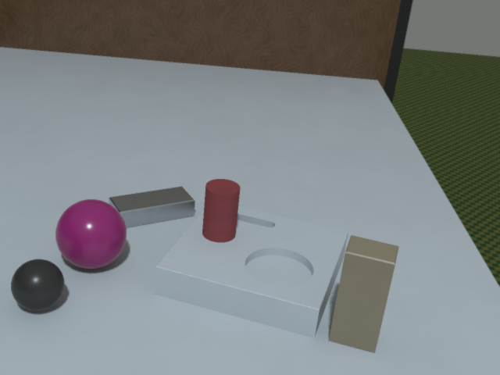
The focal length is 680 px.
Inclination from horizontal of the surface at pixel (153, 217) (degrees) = 90
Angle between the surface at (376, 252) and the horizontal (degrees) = 0
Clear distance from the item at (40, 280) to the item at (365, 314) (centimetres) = 18.3
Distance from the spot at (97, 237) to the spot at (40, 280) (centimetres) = 5.5
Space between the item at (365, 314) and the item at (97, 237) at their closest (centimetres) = 16.3
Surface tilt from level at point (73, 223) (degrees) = 48
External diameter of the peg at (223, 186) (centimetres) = 2.6
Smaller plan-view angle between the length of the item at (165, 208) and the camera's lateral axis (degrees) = 28
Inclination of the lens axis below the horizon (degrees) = 27
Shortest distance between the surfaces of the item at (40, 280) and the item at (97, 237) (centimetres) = 1.9
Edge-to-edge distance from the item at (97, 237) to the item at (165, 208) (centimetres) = 2.9
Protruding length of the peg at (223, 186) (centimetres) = 4.1
